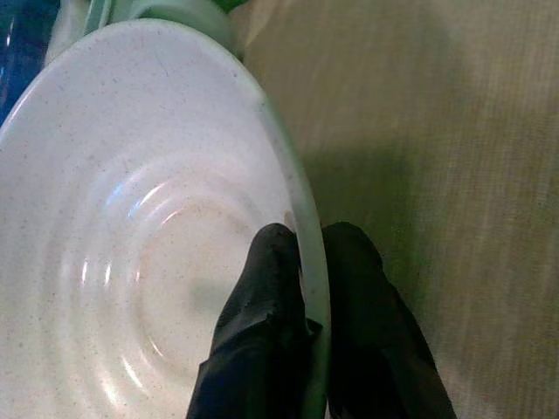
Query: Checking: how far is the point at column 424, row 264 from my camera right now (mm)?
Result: About 113 mm.
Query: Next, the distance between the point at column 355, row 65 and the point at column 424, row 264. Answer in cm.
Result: About 9.1 cm apart.
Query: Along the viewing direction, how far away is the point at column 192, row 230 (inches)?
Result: About 5.5 in.
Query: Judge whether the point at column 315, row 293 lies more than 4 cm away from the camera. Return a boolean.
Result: true
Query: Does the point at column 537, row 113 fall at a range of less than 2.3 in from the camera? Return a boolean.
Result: false
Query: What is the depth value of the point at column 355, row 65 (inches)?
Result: Approximately 6.1 in.
